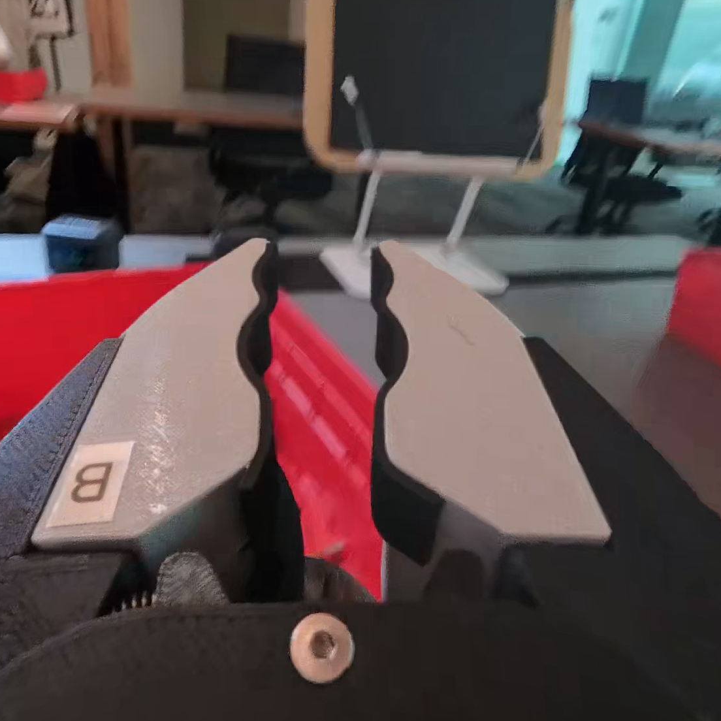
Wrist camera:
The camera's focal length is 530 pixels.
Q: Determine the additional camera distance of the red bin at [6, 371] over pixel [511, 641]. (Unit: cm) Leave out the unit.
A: 31.6
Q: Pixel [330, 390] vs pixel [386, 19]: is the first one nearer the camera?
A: yes
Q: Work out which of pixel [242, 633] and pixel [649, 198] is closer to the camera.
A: pixel [242, 633]
